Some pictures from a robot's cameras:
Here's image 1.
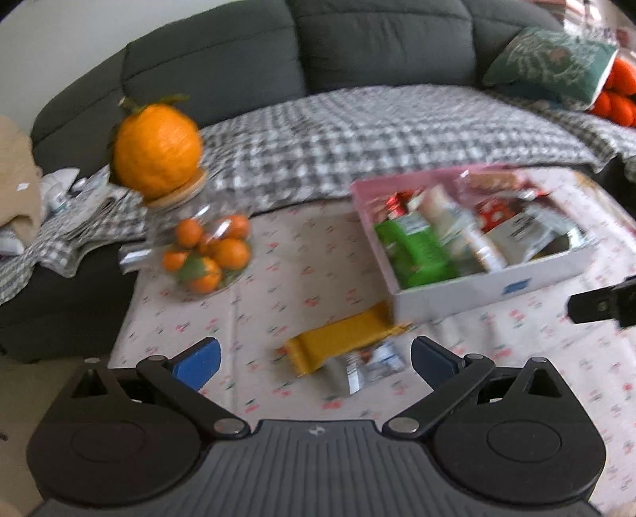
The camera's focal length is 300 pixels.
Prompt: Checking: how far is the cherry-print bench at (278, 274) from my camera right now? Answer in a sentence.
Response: Seen from the camera, the cherry-print bench at (278, 274) lies at a depth of 33.4cm.

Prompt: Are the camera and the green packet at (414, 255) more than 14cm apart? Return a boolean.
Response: true

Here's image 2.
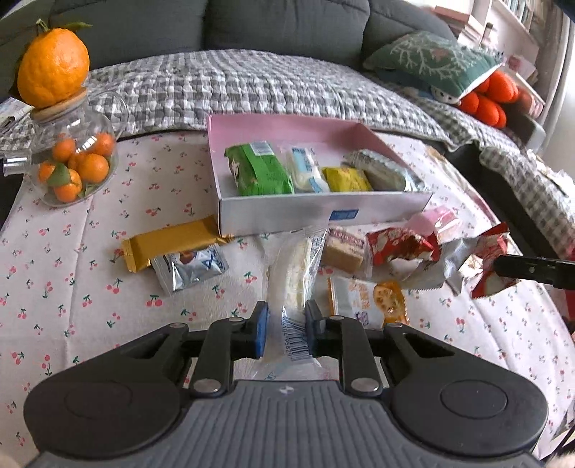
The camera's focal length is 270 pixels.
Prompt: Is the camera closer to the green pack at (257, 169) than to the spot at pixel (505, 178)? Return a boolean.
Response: true

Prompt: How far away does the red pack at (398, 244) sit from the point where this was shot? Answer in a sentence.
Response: From where the picture was taken, the red pack at (398, 244) is about 23.1cm away.

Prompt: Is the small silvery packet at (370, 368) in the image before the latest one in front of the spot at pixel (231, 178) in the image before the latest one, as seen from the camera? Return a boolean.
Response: true

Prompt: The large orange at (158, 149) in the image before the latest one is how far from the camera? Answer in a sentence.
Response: As far as I can tell, the large orange at (158, 149) in the image before the latest one is 22.8cm from the camera.

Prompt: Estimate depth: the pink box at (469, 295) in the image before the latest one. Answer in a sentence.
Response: The pink box at (469, 295) in the image before the latest one is at a depth of 22.6cm.

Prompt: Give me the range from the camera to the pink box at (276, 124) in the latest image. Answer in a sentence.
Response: Measured from the camera, the pink box at (276, 124) in the latest image is 36.5cm away.

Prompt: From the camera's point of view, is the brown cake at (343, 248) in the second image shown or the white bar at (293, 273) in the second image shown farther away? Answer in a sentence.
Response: Of the white bar at (293, 273) in the second image shown and the brown cake at (343, 248) in the second image shown, the camera is farther from the brown cake.

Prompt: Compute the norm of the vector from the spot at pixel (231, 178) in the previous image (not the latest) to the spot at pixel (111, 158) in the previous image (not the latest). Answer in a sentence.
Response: Between the spot at pixel (231, 178) in the previous image (not the latest) and the spot at pixel (111, 158) in the previous image (not the latest), the distance is 18.8cm.

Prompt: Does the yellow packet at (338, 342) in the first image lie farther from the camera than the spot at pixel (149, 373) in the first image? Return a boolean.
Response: true

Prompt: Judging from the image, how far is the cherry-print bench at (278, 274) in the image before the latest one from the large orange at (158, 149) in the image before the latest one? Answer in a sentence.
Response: From the cherry-print bench at (278, 274) in the image before the latest one to the large orange at (158, 149) in the image before the latest one it is 18.8cm.

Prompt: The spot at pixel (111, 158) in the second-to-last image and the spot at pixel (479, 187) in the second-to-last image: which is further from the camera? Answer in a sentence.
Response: Of the two, the spot at pixel (111, 158) in the second-to-last image and the spot at pixel (479, 187) in the second-to-last image, the farther is the spot at pixel (479, 187) in the second-to-last image.

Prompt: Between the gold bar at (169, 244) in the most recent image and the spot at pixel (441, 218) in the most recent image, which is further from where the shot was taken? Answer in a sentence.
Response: Checking the spot at pixel (441, 218) in the most recent image against the gold bar at (169, 244) in the most recent image, the farther from the camera turns out to be the spot at pixel (441, 218) in the most recent image.

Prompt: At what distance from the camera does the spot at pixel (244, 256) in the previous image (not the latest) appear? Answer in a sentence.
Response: The distance between the lens and the spot at pixel (244, 256) in the previous image (not the latest) is 33.6cm.

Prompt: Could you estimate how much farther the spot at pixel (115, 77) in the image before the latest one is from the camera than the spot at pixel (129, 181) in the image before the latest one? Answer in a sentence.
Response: The additional distance from the camera to the spot at pixel (115, 77) in the image before the latest one, beyond the spot at pixel (129, 181) in the image before the latest one, is 43.3cm.

